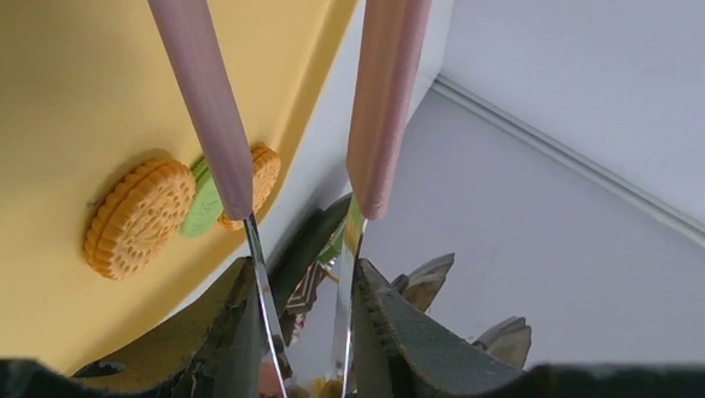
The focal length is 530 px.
(1) What is the distance between the camera and point (663, 123)?
Solution: 67.6 cm
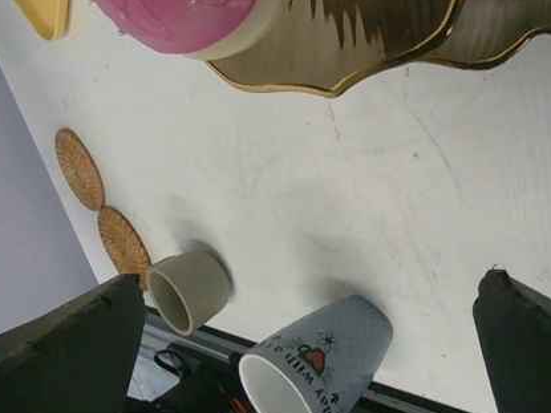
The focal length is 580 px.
(2) What is the distance between the camera and point (194, 142)?
Solution: 46.5 cm
